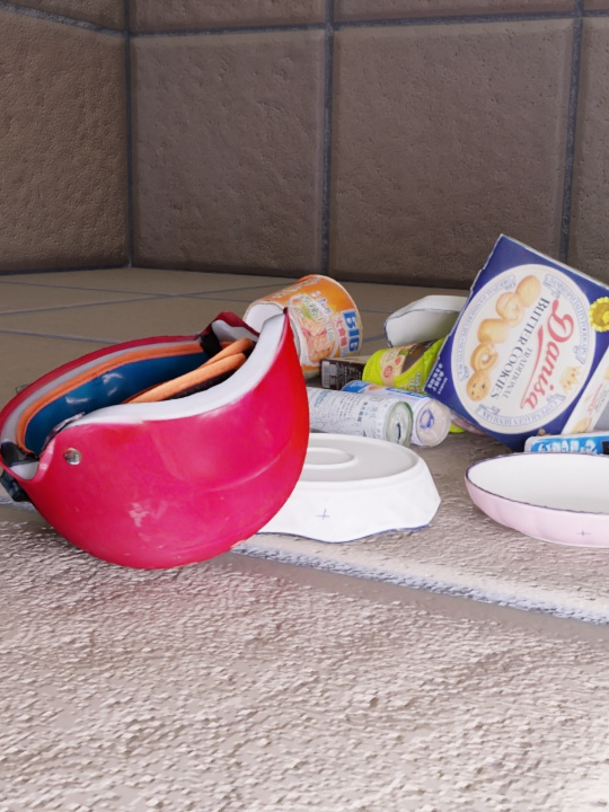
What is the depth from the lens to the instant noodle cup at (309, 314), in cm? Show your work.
Edge pixels: (252, 328), (335, 280)
Actual size across the line of sight ≈ 13.6 cm
Apparent size = √((335 - 252)² + (328 - 280)²) = 96 px
Focal length ≈ 1030 px
Distance from the camera = focal length · actual size / apparent size = 1030 · 13.6 / 96 = 145.9 cm
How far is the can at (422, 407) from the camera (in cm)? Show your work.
Edge pixels: (354, 380), (437, 444)
Actual size across the line of sight ≈ 11.4 cm
Apparent size = √((437 - 354)² + (444 - 380)²) = 105 px
Distance from the camera = focal length · actual size / apparent size = 1030 · 11.4 / 105 = 111.8 cm
